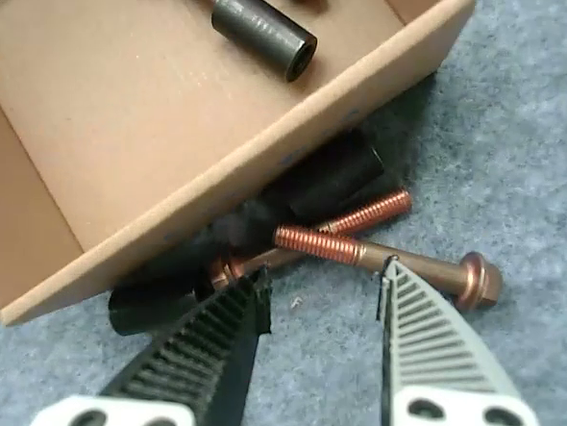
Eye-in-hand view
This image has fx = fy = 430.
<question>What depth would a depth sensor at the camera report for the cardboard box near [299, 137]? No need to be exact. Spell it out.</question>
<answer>twelve centimetres</answer>
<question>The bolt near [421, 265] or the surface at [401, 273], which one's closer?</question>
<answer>the surface at [401, 273]</answer>
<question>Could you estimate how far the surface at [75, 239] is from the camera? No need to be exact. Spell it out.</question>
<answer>seventeen centimetres</answer>
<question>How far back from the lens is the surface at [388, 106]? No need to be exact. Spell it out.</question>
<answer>sixteen centimetres</answer>
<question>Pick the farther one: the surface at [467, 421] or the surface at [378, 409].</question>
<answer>the surface at [378, 409]</answer>
